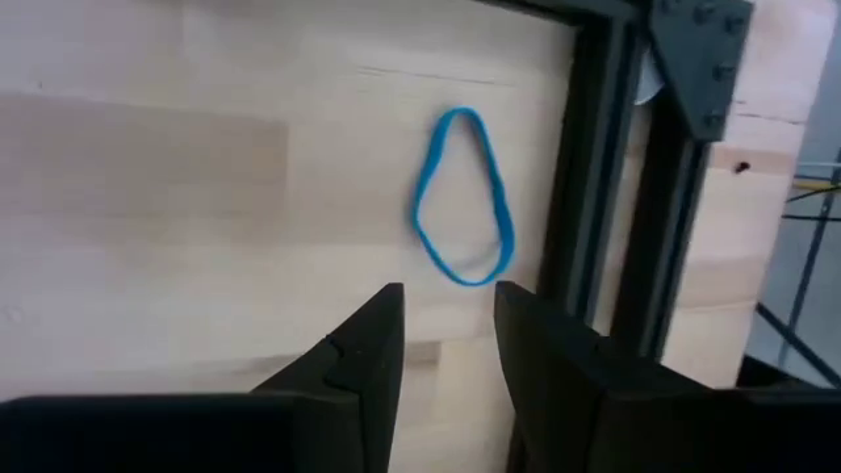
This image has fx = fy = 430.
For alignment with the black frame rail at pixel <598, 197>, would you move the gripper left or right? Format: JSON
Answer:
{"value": "right"}
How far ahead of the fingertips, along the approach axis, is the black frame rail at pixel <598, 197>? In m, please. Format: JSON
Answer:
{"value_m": 0.088}
